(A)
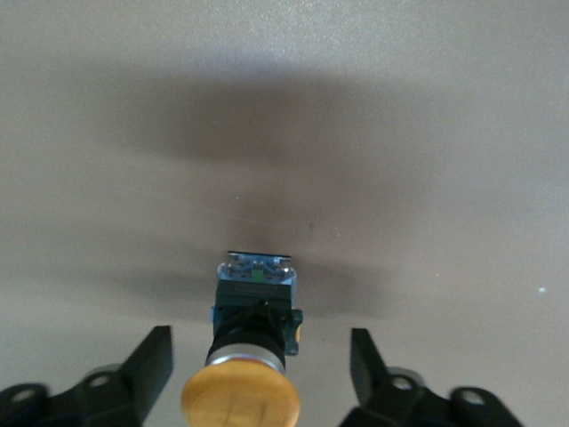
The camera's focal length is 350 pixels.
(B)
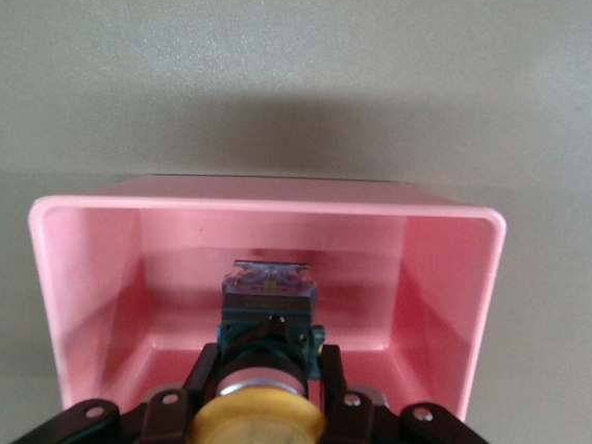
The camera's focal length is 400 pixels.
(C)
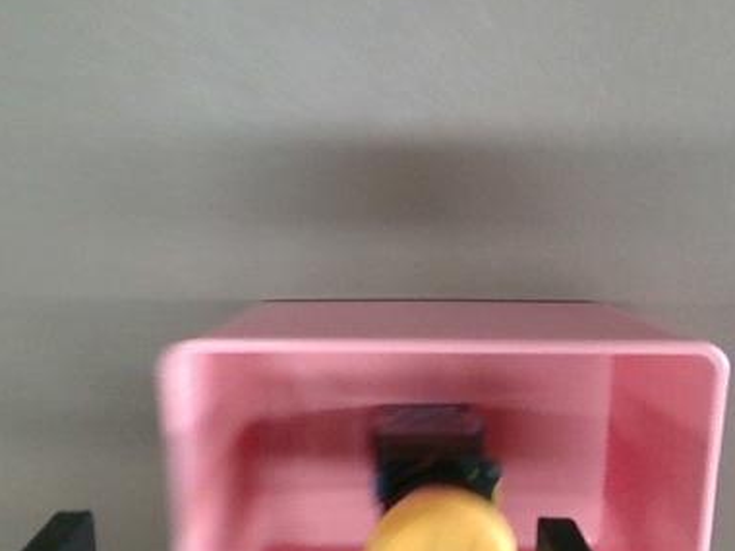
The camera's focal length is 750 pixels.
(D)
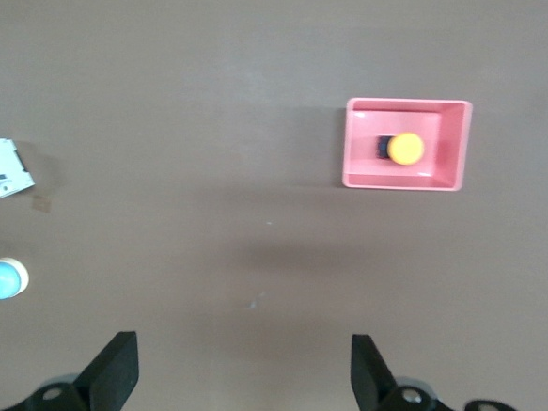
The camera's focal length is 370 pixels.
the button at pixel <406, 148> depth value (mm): 439
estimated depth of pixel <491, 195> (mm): 524
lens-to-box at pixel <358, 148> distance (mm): 519
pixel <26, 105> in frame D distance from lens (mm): 529
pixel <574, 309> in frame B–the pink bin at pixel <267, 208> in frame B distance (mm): 201
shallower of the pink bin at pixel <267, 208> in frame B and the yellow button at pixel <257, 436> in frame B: yellow button
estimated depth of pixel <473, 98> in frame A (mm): 145
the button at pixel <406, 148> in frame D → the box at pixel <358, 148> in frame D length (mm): 90
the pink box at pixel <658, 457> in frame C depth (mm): 227
